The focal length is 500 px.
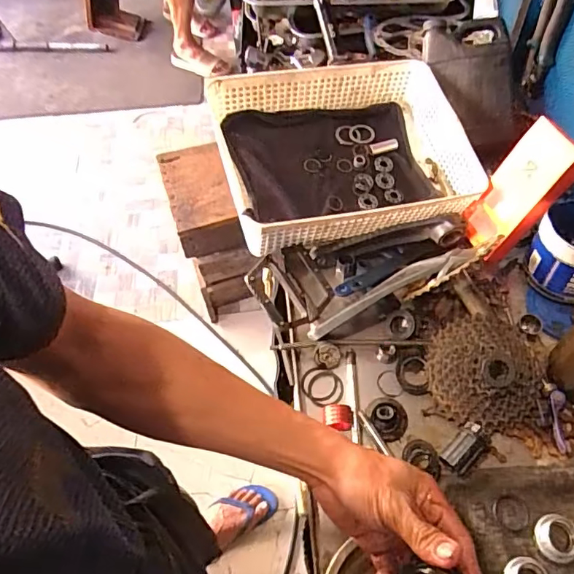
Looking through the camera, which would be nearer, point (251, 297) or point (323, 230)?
point (323, 230)

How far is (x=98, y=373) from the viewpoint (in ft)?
1.370

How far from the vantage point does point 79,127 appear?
6.939 ft

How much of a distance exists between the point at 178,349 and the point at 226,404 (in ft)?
0.199

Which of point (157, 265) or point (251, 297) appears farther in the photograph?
point (157, 265)

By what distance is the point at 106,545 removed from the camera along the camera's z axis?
330 mm

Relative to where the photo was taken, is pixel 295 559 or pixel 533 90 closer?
pixel 533 90

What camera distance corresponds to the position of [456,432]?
544 mm

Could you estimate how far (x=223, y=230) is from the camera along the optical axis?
1.367m

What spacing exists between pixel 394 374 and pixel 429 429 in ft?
0.244

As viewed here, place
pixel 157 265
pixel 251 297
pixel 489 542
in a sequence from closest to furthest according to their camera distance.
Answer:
pixel 489 542 < pixel 251 297 < pixel 157 265

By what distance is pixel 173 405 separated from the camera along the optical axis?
0.422 meters

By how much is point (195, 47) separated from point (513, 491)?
2.199 meters

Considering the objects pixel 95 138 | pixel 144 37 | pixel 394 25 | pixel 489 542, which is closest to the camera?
pixel 489 542

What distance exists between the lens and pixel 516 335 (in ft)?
1.821

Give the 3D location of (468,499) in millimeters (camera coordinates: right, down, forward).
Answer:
(194, 221, 508)

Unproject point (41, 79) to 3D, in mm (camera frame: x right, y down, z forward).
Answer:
(-1022, -889, 2258)

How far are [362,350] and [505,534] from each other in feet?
0.809

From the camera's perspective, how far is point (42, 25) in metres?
2.475

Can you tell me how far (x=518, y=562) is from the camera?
47.1 cm

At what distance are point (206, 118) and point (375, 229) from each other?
5.277 feet

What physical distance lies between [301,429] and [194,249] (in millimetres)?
1035

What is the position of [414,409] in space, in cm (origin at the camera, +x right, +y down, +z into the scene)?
(15.2, 14.1, 56.6)
